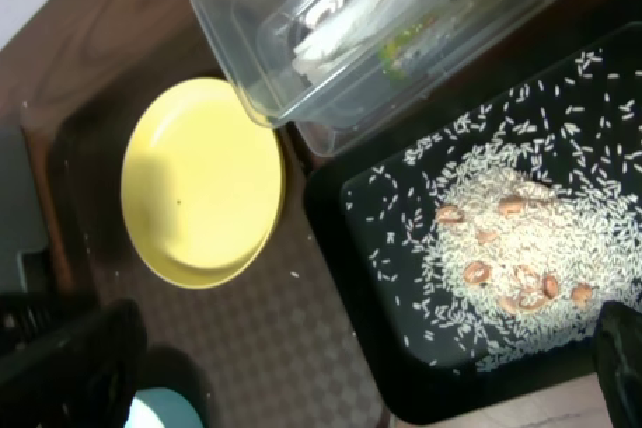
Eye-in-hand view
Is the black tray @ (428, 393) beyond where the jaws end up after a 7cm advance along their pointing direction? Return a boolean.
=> true
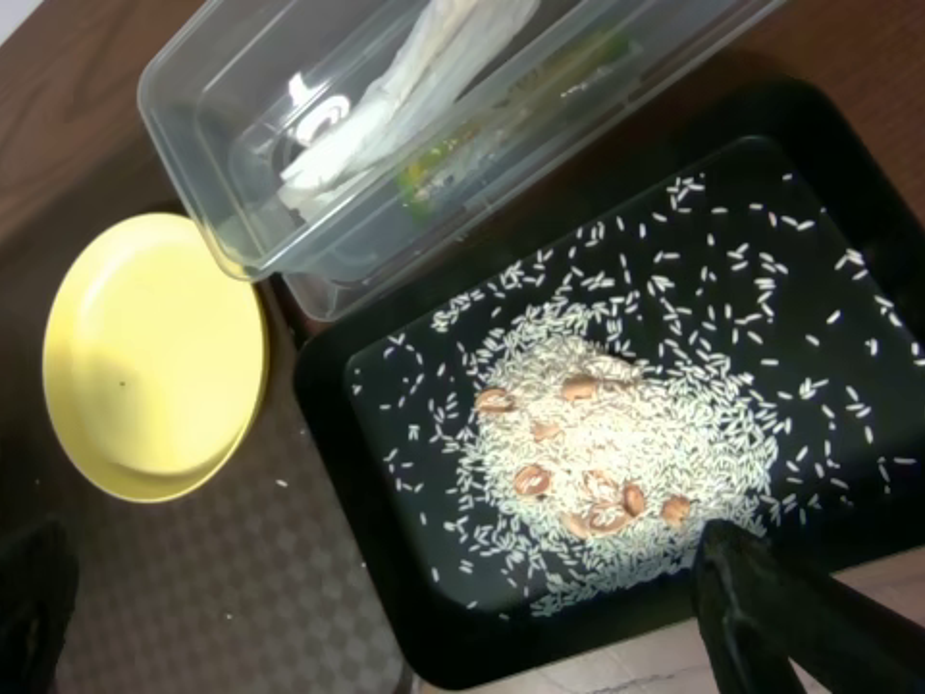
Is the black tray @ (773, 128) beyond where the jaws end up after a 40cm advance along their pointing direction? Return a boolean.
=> false
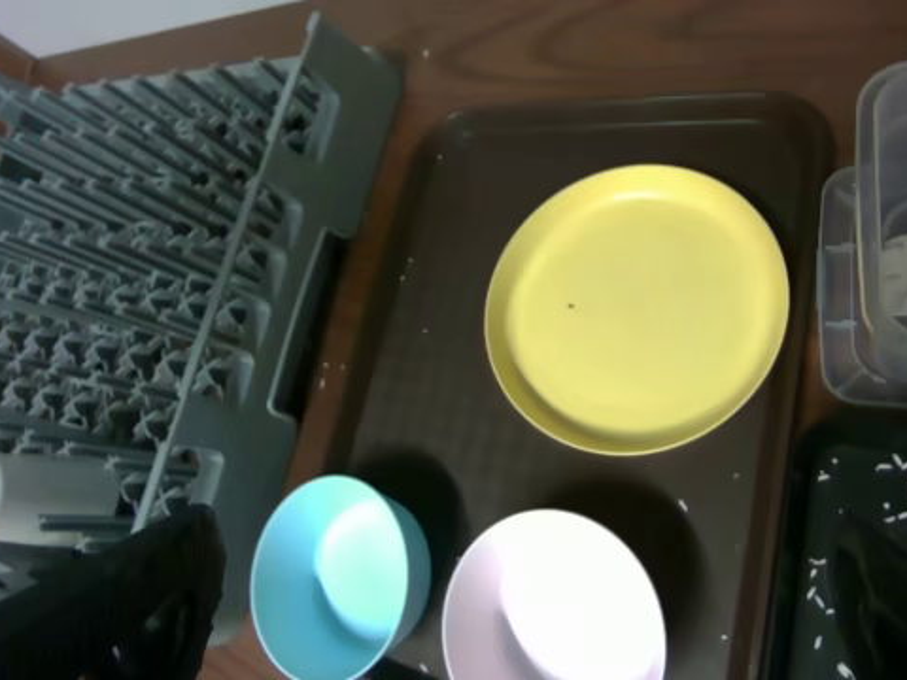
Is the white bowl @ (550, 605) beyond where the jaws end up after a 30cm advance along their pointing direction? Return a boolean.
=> false
